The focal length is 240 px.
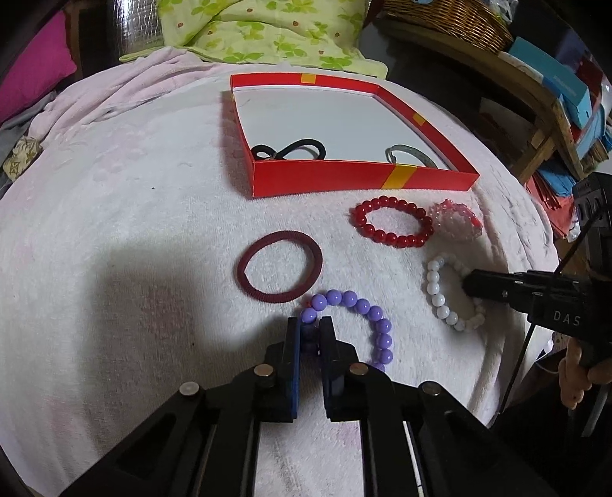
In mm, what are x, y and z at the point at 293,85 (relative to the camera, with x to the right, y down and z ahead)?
(-20, -263, 317)

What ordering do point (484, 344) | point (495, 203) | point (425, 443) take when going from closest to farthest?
point (425, 443)
point (484, 344)
point (495, 203)

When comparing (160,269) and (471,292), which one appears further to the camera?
(471,292)

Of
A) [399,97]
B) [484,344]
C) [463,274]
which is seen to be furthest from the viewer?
[399,97]

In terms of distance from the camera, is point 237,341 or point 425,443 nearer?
point 425,443

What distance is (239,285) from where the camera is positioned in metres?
0.134

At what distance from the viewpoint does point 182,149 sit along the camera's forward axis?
201 mm

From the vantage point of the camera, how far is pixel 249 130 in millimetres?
218

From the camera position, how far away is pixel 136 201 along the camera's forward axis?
156 mm

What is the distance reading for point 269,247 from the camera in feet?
0.494

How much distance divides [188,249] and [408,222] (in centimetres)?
16.9

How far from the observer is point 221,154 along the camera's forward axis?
0.662 feet

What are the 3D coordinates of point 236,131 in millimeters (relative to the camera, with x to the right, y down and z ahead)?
(-75, -128, 228)

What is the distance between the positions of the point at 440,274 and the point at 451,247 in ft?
0.115

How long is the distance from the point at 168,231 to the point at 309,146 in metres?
0.143

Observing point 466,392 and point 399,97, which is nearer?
point 466,392

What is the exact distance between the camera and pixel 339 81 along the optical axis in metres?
0.333

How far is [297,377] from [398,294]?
0.311ft

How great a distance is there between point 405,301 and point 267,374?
0.107 m

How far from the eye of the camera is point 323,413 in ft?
0.337

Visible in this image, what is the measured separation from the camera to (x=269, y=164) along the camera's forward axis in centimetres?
14.7

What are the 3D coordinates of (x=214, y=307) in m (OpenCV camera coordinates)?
(-0.052, 0.033, 0.124)

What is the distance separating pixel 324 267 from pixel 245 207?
0.072m
